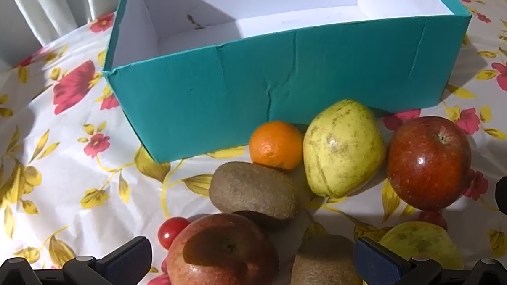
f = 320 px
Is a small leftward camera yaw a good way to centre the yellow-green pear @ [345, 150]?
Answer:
No.
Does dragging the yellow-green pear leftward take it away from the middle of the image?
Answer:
No.
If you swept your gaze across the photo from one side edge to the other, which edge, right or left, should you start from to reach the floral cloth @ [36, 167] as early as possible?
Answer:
Left.
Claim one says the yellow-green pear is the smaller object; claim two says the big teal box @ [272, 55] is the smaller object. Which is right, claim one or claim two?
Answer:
Claim one.
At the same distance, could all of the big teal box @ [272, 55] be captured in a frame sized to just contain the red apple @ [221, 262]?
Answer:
No.
